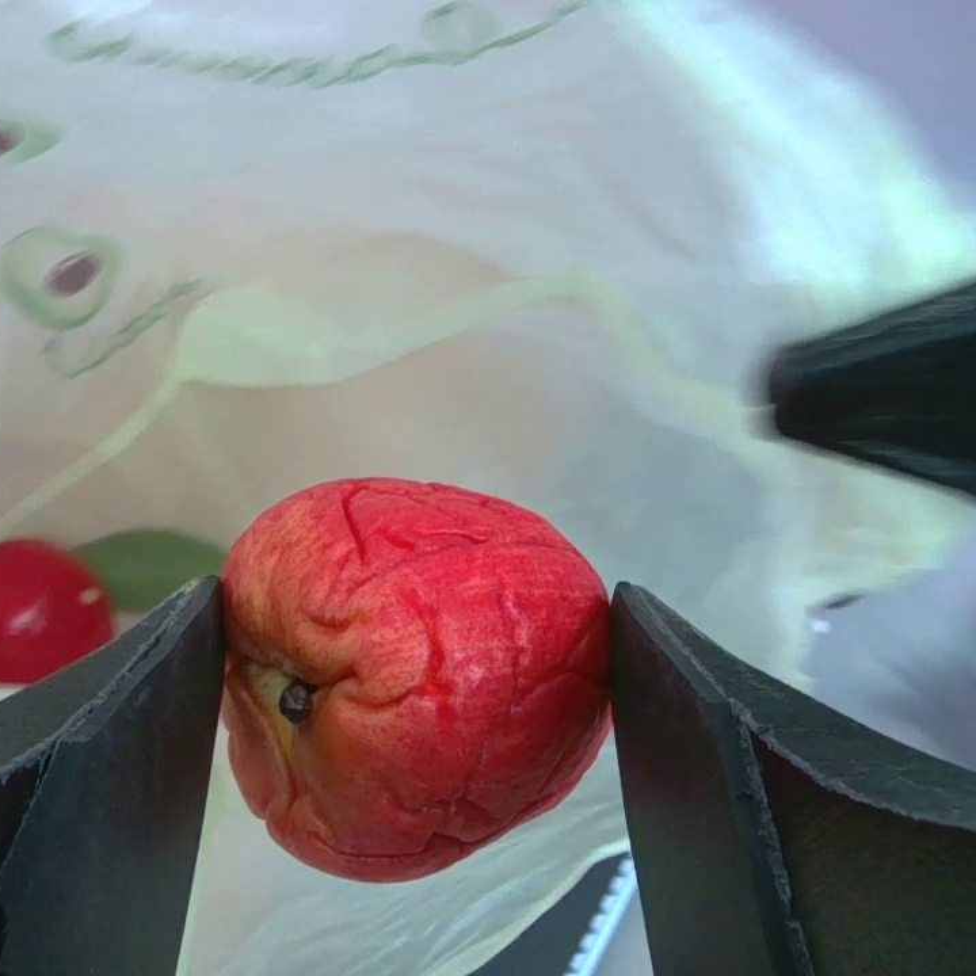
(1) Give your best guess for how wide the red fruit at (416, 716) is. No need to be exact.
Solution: From the image, the width of the red fruit at (416, 716) is estimated at 2 inches.
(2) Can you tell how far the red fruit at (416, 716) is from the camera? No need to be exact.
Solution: The red fruit at (416, 716) sits 4 inches from the camera.
